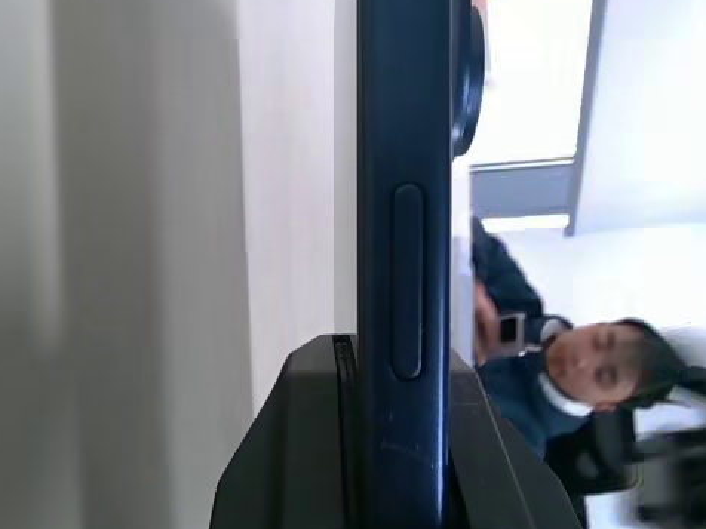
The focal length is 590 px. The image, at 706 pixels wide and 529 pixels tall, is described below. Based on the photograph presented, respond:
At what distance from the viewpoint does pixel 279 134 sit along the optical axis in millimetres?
205

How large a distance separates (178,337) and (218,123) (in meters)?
0.062

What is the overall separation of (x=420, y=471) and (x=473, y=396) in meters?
0.020

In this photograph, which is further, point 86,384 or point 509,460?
point 86,384

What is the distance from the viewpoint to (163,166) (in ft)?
0.435

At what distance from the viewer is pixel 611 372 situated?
3.393 feet

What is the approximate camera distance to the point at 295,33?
0.221m

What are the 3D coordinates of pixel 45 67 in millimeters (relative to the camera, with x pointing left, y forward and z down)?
(53, 98, -34)

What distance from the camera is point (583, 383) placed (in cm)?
104.6

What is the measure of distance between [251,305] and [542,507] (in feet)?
0.410

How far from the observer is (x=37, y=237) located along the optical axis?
93mm

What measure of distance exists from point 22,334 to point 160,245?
0.144 ft

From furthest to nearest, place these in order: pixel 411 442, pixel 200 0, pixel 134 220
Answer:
pixel 200 0 → pixel 134 220 → pixel 411 442

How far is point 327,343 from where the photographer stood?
92mm

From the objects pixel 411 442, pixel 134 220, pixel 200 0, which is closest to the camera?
pixel 411 442

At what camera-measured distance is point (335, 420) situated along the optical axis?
0.233 feet

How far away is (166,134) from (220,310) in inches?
1.89

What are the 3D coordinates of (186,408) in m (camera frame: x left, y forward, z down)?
(0.039, 0.133, 0.034)

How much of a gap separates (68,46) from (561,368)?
106.9 cm

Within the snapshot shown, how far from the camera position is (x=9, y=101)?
0.090 metres

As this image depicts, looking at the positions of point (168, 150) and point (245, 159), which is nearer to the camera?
point (168, 150)

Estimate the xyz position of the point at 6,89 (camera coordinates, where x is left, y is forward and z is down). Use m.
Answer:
(0.055, 0.090, -0.028)

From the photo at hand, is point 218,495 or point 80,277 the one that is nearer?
point 218,495
